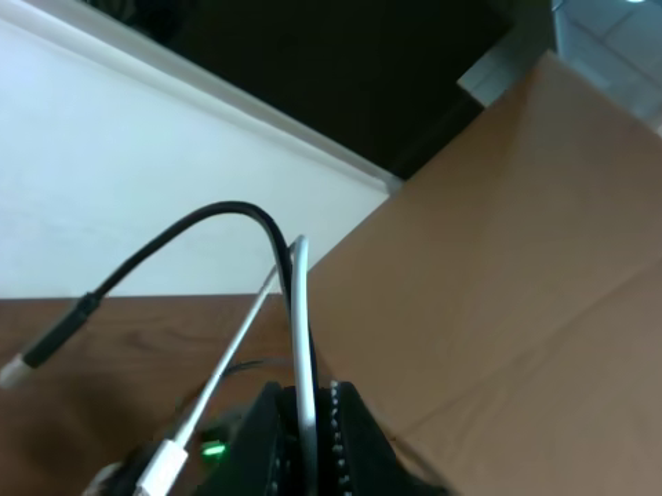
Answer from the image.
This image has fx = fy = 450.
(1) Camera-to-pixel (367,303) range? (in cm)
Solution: around 101.5 cm
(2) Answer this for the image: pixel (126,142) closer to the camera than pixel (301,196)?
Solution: yep
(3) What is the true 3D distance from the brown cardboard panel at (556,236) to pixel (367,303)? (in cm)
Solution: around 40.4 cm
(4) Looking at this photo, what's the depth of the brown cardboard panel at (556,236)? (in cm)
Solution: around 85.0 cm
